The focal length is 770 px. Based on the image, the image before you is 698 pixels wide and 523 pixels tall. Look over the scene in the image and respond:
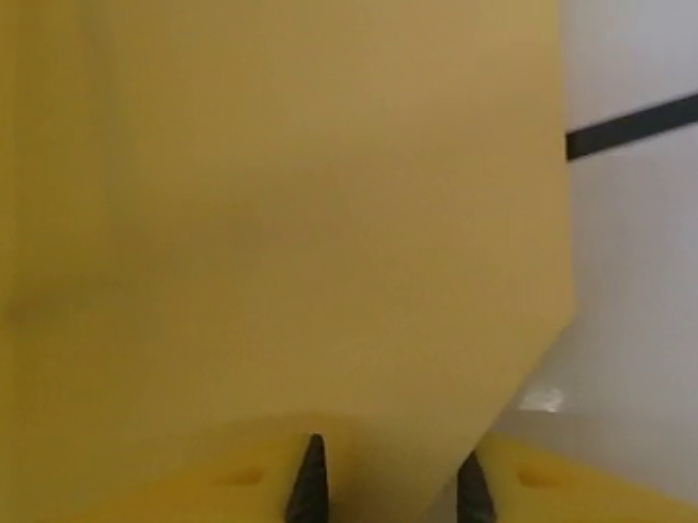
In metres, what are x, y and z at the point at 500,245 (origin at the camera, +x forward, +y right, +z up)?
(0.101, 0.020, 0.002)

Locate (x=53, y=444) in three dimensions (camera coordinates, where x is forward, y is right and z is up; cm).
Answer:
(11.5, -4.3, -2.6)

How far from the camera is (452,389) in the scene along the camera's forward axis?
0.10m

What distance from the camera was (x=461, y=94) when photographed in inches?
4.06

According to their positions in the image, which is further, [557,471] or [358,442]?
[358,442]

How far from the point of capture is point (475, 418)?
102mm

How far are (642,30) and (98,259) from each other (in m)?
0.08

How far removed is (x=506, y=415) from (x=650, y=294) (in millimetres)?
24

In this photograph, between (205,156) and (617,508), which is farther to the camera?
(205,156)

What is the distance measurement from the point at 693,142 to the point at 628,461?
0.04 m

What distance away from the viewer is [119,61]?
11.8 centimetres

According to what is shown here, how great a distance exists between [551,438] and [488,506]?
0.095ft

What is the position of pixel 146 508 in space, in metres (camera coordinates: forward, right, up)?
(0.075, -0.019, -0.023)

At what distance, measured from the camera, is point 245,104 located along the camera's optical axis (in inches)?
4.39

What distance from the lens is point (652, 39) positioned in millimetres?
98

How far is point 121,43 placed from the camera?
0.12m

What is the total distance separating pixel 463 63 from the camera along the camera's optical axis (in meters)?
0.10

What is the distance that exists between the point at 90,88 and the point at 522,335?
0.246 ft

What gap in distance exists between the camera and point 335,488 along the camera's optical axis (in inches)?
4.13

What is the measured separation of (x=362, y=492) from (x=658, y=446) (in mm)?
38
